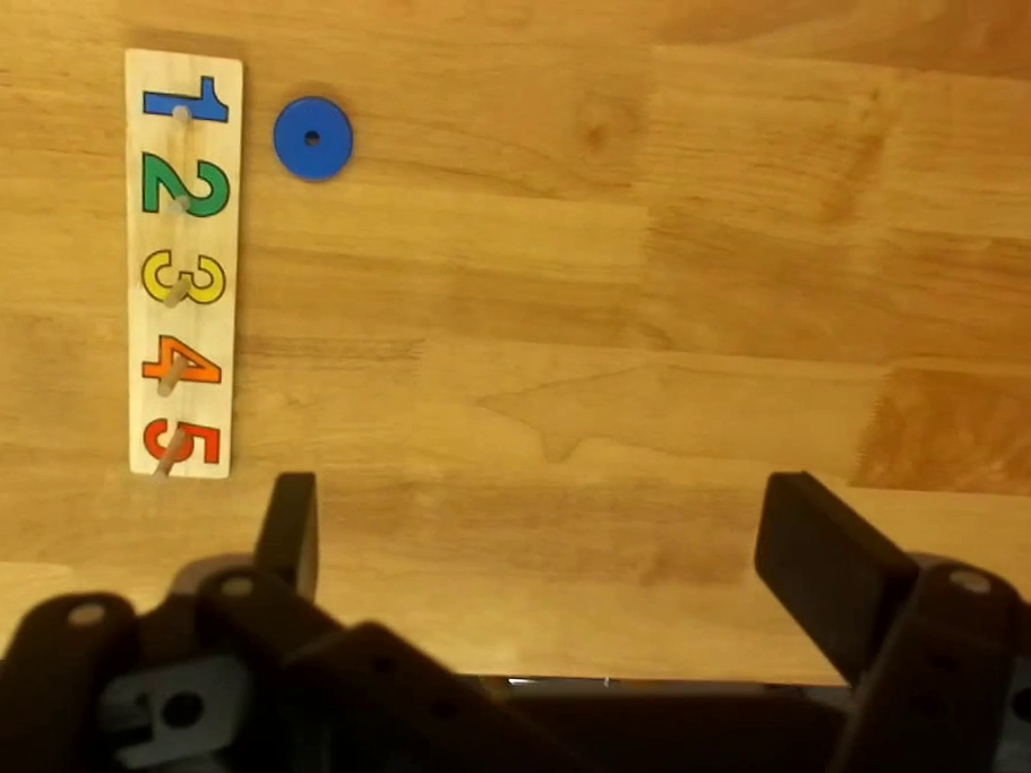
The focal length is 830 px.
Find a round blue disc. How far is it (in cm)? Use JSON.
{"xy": [314, 160], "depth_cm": 41.2}
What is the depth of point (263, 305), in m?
0.441
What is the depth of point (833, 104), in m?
0.413
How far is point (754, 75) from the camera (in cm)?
40.7
